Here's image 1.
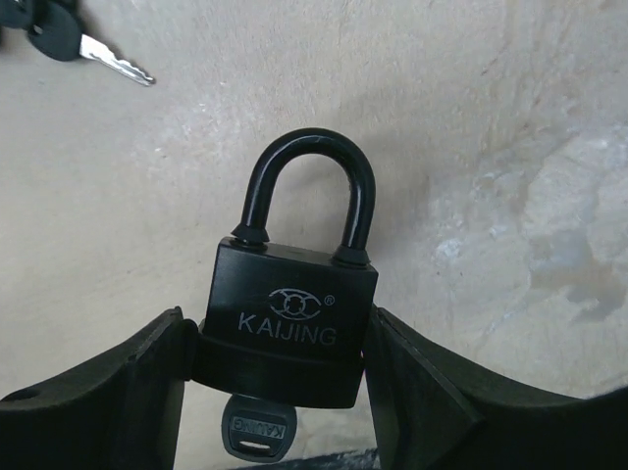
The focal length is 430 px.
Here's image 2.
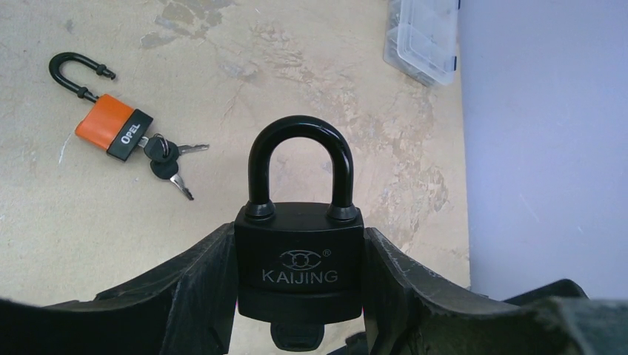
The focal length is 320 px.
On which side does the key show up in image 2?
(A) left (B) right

A

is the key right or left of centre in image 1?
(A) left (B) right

A

